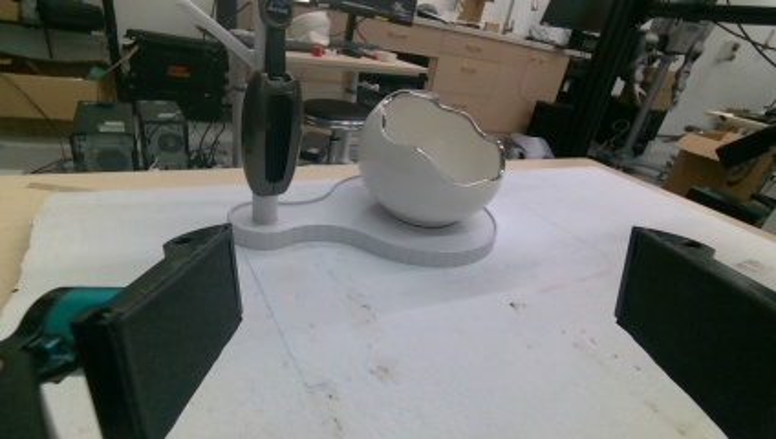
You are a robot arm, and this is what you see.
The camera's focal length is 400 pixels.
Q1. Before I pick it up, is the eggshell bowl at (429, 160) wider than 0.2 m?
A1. Nope.

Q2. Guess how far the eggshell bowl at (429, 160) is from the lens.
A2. Roughly 0.303 m.

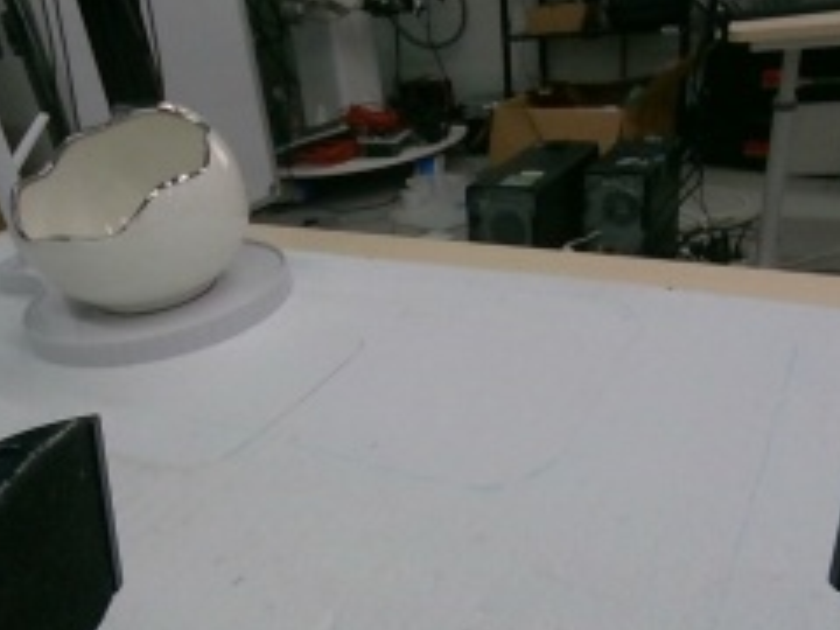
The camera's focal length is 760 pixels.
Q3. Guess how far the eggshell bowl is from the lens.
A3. Roughly 0.409 m.

